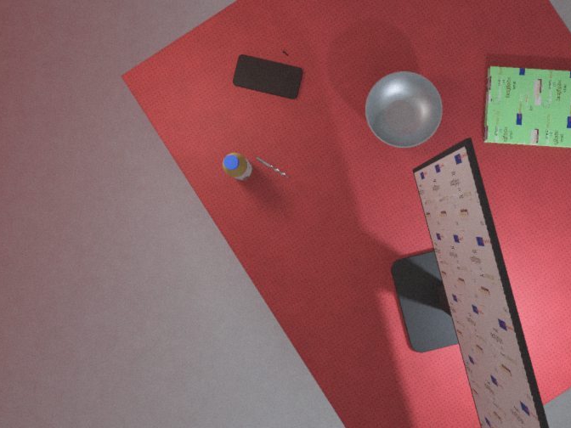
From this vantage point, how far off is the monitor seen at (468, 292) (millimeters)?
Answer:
797 millimetres
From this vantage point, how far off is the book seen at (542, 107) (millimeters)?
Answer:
1080 millimetres
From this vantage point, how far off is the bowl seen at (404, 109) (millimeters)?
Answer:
1115 millimetres
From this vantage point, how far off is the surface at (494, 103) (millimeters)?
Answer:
1088 millimetres
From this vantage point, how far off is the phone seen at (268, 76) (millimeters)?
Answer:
1135 millimetres
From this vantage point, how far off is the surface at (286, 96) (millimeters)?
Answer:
1131 millimetres
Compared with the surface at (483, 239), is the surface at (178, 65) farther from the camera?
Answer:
yes
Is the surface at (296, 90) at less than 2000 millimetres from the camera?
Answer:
yes
